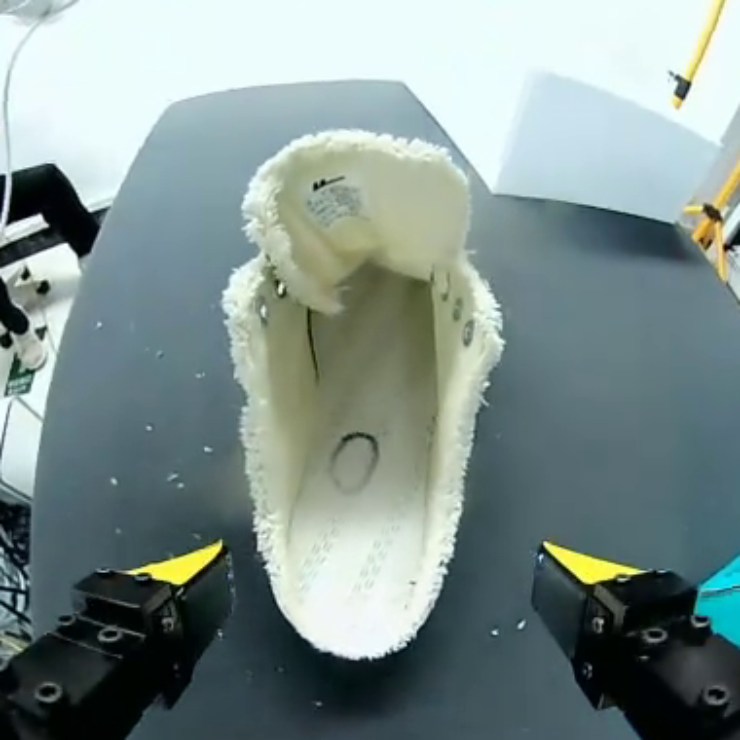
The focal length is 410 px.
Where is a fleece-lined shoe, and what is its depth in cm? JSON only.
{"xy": [359, 394], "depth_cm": 21.9}
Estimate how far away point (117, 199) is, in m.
0.31
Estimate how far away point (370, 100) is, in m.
0.46
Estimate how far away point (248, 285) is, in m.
0.13
